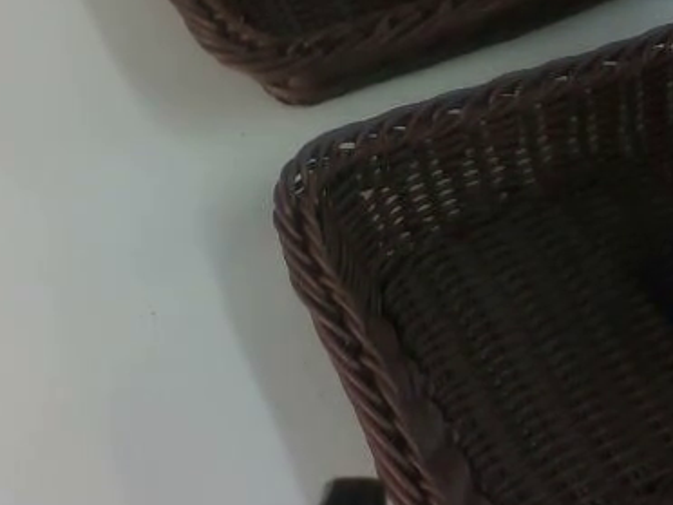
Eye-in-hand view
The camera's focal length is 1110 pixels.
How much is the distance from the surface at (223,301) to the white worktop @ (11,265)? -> 8.4 cm
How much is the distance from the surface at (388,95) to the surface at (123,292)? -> 14.6 cm
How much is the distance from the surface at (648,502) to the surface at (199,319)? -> 18.3 cm
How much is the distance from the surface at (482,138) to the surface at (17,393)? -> 20.0 cm
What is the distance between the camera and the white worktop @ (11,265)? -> 44.8 cm
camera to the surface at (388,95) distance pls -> 49.5 cm
